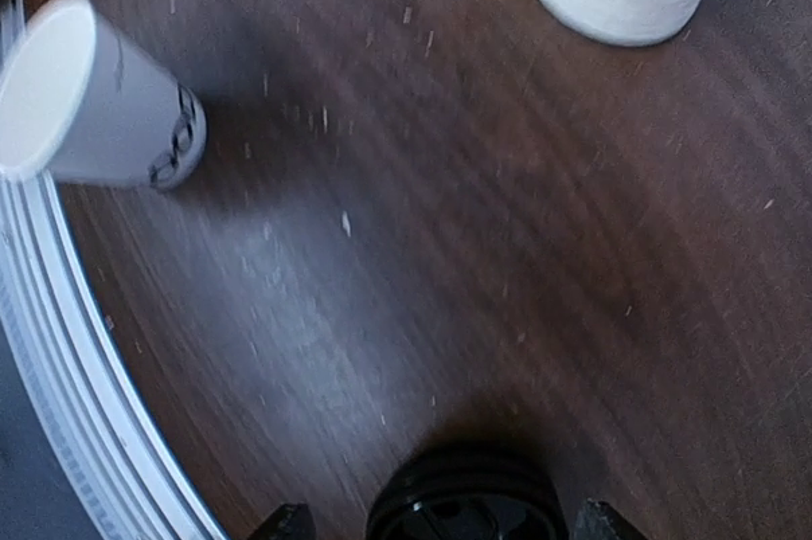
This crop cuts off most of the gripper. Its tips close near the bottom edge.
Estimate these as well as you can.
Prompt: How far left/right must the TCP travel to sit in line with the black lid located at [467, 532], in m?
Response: 0.013 to the right

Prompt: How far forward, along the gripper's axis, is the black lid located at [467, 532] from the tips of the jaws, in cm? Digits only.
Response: 8.0

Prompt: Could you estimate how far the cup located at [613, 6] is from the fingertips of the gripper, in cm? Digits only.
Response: 22.9

